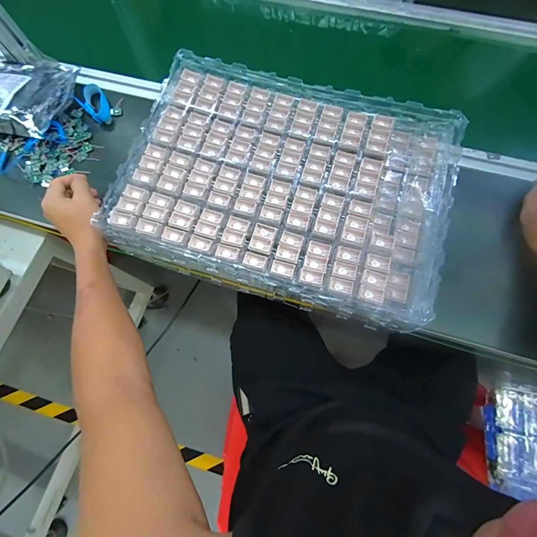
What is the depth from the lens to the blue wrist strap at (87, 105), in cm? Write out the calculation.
Edges: (82, 90), (112, 120)
Physical size across the view ≈ 8.2 cm
Size in the image = √((112 - 82)² + (120 - 90)²) = 42 px
Focal length ≈ 280 px
Depth = focal length · physical size / size in the image = 280 · 8.2 / 42 = 54.7 cm
